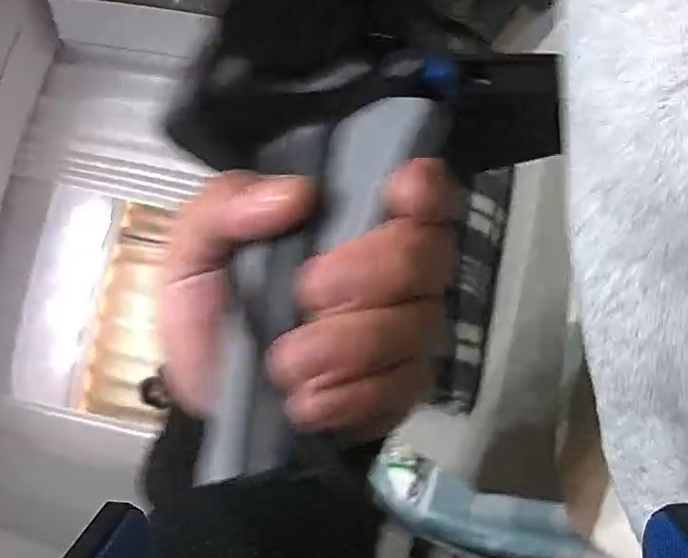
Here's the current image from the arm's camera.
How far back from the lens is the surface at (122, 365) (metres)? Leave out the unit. 3.19
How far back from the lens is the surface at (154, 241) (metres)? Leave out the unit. 3.11
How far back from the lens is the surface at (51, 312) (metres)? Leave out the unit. 3.02
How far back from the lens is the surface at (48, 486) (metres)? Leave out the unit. 2.86
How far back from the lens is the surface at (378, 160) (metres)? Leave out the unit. 0.13
